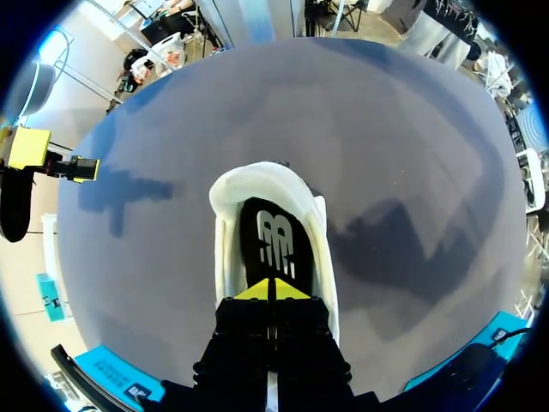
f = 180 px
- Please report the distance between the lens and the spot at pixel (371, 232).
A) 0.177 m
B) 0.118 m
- A)
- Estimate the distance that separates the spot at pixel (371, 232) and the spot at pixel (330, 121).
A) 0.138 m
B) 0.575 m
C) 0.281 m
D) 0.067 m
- A)
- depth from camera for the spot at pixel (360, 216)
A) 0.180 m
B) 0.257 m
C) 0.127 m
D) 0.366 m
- A)
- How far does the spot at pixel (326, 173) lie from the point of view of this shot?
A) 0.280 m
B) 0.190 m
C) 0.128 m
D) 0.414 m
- B)
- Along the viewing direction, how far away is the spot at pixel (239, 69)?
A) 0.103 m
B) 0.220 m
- B)
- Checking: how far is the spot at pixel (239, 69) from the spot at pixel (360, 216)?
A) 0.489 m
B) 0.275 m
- B)
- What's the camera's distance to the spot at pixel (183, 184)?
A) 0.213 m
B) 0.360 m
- A)
